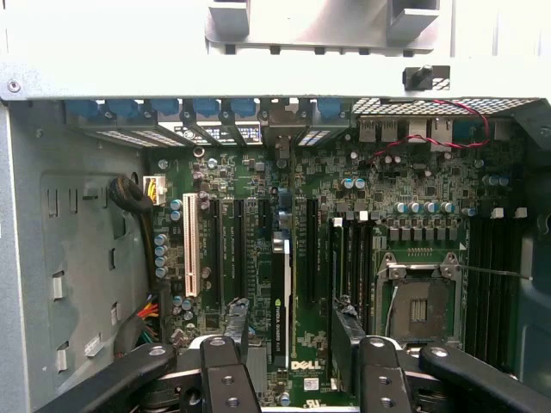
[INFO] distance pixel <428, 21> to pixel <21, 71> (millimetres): 279
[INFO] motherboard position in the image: <413, 180>
